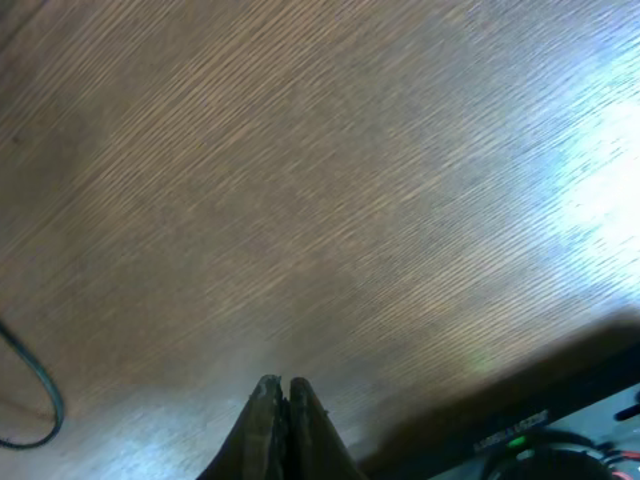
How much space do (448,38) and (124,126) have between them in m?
0.165

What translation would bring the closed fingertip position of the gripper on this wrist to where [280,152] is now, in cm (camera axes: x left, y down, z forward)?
(1.3, -7.9, 12.6)

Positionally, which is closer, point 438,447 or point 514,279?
point 514,279

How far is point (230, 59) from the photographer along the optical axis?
20.7cm

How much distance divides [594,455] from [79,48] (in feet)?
1.069

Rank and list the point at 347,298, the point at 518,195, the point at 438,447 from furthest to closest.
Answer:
the point at 438,447
the point at 347,298
the point at 518,195

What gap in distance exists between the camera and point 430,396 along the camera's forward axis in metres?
0.268

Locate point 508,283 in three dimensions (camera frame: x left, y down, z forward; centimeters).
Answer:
(-10.1, 2.3, 24.2)

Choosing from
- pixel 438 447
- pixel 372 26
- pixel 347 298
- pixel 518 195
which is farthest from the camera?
pixel 438 447

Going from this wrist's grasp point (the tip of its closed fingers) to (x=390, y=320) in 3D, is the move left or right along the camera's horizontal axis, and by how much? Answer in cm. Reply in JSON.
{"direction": "right", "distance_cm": 4.7}

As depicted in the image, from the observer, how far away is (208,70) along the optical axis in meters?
0.209

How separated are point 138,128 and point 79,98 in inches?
1.34

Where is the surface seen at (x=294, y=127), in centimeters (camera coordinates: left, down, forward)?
(1.3, -5.6, 21.7)

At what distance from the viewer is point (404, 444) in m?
0.281

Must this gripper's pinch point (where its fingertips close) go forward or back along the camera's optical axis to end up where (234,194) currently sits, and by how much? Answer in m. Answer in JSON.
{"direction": "forward", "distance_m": 0.135}

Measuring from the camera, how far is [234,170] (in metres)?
0.225

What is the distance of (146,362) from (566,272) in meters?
0.251

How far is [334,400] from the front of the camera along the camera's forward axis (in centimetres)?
27.2

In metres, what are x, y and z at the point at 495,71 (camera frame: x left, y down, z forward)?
(-0.081, -0.078, 0.205)

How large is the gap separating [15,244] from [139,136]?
108mm

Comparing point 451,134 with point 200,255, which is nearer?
point 451,134

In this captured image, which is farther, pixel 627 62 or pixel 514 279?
pixel 514 279

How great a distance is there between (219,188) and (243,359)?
0.353ft

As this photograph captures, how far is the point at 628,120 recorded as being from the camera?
0.692ft

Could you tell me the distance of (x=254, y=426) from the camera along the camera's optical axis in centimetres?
6.8

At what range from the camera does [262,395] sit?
8.1cm

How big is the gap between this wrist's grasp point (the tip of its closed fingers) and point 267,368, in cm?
18.0
